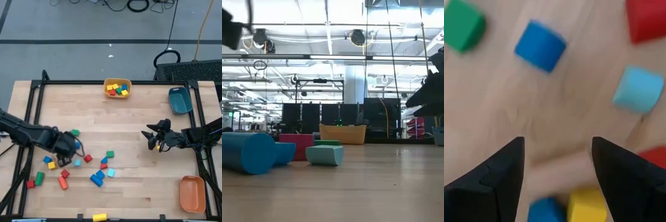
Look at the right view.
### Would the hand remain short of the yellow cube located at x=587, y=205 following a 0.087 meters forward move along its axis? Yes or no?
no

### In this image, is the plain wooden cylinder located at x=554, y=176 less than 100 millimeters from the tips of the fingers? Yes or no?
yes

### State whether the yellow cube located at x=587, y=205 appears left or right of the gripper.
right

